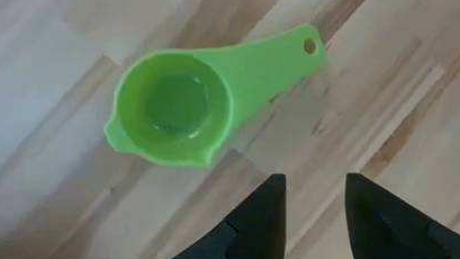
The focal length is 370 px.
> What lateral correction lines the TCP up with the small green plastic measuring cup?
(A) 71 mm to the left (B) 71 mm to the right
(A) 71 mm to the left
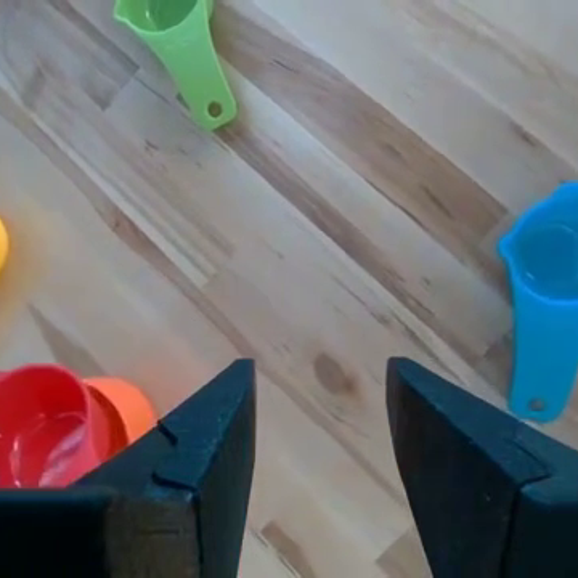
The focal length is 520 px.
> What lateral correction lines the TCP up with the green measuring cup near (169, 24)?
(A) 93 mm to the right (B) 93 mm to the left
(B) 93 mm to the left
